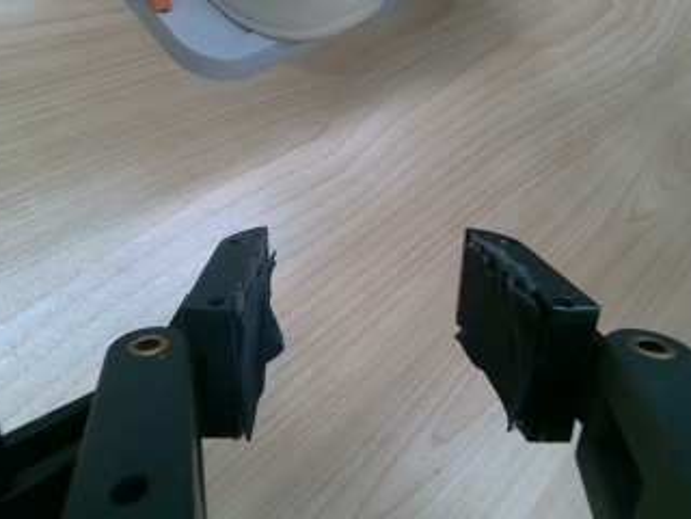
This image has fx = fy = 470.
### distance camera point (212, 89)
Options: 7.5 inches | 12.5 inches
7.5 inches

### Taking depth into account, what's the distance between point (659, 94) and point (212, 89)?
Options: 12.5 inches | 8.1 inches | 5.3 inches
12.5 inches

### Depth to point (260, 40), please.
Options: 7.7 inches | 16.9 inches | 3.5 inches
7.7 inches

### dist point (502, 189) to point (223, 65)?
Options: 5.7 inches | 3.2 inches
5.7 inches

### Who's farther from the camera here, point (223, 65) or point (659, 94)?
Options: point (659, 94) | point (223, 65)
point (659, 94)

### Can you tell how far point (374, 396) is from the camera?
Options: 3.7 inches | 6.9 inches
6.9 inches

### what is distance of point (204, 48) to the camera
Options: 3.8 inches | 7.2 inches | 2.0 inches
7.2 inches

